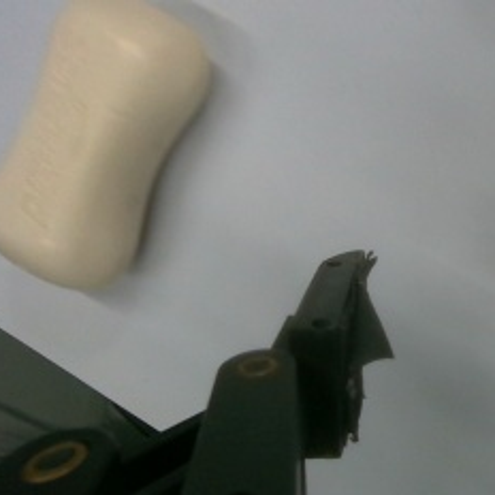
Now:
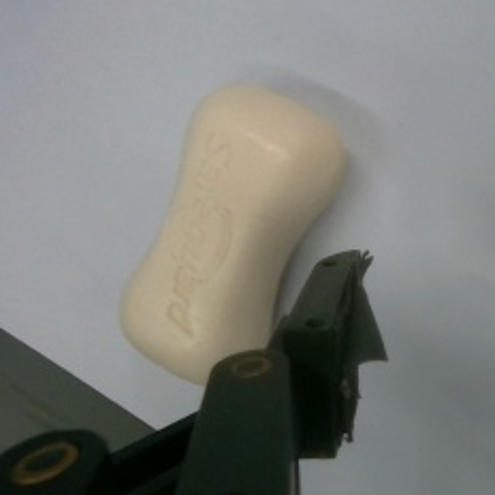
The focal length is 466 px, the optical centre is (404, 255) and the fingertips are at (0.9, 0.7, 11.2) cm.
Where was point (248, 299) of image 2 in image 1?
[106, 196]
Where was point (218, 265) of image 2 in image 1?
[73, 158]
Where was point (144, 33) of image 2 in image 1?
out of view
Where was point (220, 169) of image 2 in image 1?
[78, 65]
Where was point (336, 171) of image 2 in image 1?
[199, 78]
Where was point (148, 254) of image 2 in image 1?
[8, 154]
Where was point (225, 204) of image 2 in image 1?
[82, 99]
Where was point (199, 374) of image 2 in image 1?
[58, 274]
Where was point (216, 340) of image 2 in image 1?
[72, 236]
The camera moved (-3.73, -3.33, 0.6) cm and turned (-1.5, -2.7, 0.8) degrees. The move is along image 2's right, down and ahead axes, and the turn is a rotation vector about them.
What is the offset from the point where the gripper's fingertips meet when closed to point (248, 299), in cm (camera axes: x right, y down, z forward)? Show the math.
In image 1: (106, 196)
Lens distortion: small
Corrected for the turn = (106, 196) rotated by (1.5, 2.7, -0.8) degrees = (134, 189)
Parallax in x = 134 − 248 = -114 px
Pixels from centre = 134 − 404 = -270 px
Depth = (focal length × move right − pixels from centre × move ahead) / parallax = (466 × (-3.73) − (-270) × 0.6) / (-114) = (-1738.18 − (-162)) / (-114) = -1576.18 / (-114) = 13.8 cm
Right of the camera = (x − centre x) × depth / focal length = (248 − 404) × 13.8 / 466 = -4.6 cm
Down from the camera = (y − centre y) × depth / focal length = (299 − 255) × 13.8 / 466 = 1.3 cm
Offset = (right, down, depth) − fingertips = (-4.6, 1.3, 13.8) − (0.9, 0.7, 11.2) = (-5.5, 0.6, 2.6) cm
Between the fingers? no
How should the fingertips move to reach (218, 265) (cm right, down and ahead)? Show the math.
In image 1: (73, 158)
Lens distortion: small
Corrected for the turn = (73, 158) rotated by (1.5, 2.7, -0.8) degrees = (102, 153)
Parallax in x = 102 − 218 = -116 px
Pixels from centre = 102 − 404 = -302 px
Depth = (focal length × move right − pixels from centre × move ahead) / parallax = (466 × (-3.73) − (-302) × 0.6) / (-116) = (-1738.18 − (-181.2)) / (-116) = -1556.98 / (-116) = 13.4 cm
Right of the camera = (x − centre x) × depth / focal length = (218 − 404) × 13.4 / 466 = -5.3 cm
Down from the camera = (y − centre y) × depth / focal length = (265 − 255) × 13.4 / 466 = 0.3 cm
Offset = (right, down, depth) − fingertips = (-5.3, 0.3, 13.4) − (0.9, 0.7, 11.2) = (-6.2, -0.4, 2.2) cm
Between the fingers? no
